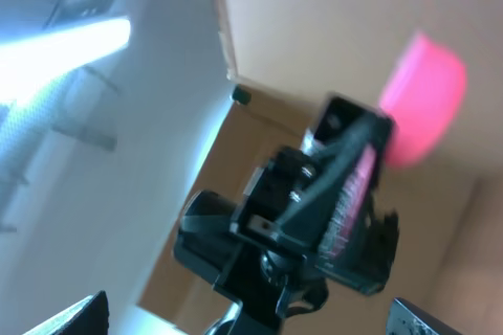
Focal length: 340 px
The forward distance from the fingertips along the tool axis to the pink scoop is 97 mm.
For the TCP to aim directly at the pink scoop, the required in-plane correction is 85 mm to the right and 46 mm up.
